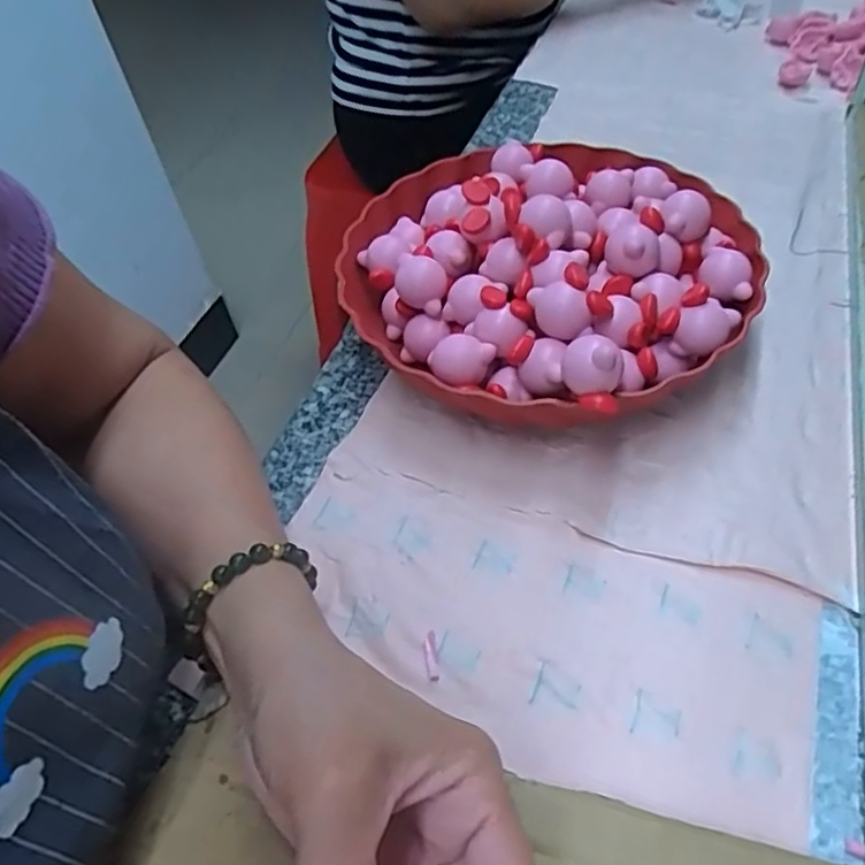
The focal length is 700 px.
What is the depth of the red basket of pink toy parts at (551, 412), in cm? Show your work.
Edges: (334, 272), (768, 272)
Actual span: about 25.9 cm
Span in the image = 768 - 334 = 434 px
Distance = focal length * actual span / span in the image = 700 * 25.9 / 434 = 41.8 cm
